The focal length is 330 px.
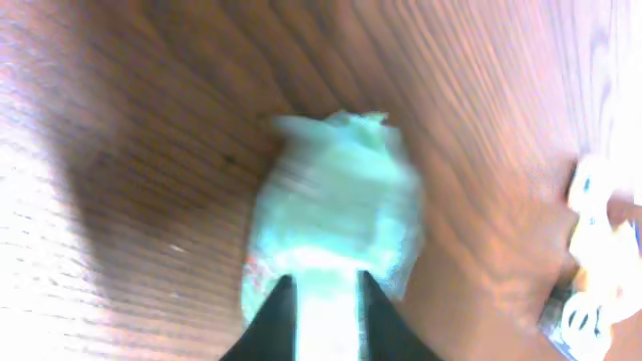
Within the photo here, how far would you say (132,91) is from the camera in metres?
0.092

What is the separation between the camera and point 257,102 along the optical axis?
116mm

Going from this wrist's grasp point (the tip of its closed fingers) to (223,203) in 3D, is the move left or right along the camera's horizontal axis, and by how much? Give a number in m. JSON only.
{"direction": "left", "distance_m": 0.034}

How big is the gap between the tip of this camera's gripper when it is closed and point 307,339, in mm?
41

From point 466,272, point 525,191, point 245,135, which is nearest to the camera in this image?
point 245,135

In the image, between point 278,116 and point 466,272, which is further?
point 466,272

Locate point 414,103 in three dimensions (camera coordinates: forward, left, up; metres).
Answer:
(0.168, -0.050, 0.039)

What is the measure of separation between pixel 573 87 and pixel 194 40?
0.344 meters

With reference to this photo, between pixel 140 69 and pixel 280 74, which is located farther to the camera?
pixel 280 74

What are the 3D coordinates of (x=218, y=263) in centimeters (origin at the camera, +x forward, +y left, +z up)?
(12.2, 3.7, -3.2)

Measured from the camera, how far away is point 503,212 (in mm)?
269

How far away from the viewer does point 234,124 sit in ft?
0.370

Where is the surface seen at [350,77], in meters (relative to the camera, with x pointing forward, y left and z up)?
(0.138, -0.014, 0.043)

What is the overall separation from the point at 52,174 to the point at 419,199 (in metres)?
0.169

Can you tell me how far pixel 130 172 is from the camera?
0.097 meters

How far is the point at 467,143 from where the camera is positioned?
21.0 cm

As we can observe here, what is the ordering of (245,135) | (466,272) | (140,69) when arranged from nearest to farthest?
(140,69) → (245,135) → (466,272)

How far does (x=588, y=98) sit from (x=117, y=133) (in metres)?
0.420

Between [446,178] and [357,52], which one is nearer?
[357,52]

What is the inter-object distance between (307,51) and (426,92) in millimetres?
79

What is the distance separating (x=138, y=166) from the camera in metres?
0.098

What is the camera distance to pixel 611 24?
31.9cm

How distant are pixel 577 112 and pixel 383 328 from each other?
370mm

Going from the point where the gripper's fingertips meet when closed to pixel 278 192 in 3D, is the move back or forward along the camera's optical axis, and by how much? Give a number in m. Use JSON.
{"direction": "forward", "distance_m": 0.029}

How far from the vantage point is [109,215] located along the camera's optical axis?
9.6cm

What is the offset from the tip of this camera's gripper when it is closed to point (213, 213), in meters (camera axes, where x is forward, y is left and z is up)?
(0.021, 0.037, 0.023)

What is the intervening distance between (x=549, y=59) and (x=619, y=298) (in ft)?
1.406
